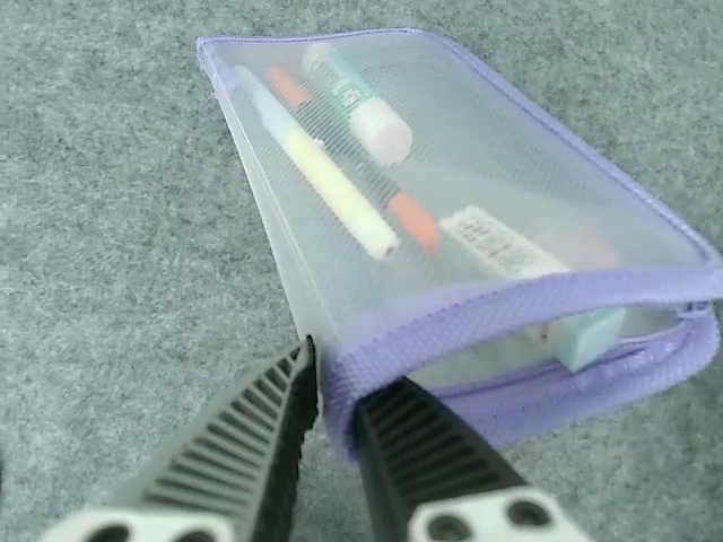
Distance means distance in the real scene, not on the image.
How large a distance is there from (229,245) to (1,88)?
128 millimetres

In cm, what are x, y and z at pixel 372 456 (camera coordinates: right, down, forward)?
(0.2, 3.4, 9.3)

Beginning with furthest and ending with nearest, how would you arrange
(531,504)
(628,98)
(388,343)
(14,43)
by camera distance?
(628,98), (14,43), (388,343), (531,504)

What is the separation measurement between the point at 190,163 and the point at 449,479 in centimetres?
21.9

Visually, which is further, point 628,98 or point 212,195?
point 628,98

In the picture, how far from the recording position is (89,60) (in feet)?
0.808

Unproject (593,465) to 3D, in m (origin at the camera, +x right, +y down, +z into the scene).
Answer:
(0.138, 0.115, 0.302)

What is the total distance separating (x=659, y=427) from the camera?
0.309 m

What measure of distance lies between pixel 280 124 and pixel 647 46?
0.773ft

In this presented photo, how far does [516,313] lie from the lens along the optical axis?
102 mm

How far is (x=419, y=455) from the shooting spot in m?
0.089

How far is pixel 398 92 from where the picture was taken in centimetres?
22.0

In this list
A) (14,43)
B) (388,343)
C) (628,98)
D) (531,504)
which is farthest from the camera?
(628,98)

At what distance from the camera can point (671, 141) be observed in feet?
0.994

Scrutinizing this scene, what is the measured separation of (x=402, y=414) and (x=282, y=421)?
0.077 ft

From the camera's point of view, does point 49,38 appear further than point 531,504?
Yes

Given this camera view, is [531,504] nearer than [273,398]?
Yes

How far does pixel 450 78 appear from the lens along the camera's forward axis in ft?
0.779

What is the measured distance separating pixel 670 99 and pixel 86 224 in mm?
330

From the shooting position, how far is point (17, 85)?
241mm

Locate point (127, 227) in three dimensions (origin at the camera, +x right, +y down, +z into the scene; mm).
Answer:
(-115, -22, 252)

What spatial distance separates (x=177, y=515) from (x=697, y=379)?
0.335 m

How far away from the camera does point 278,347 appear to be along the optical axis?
0.267 metres
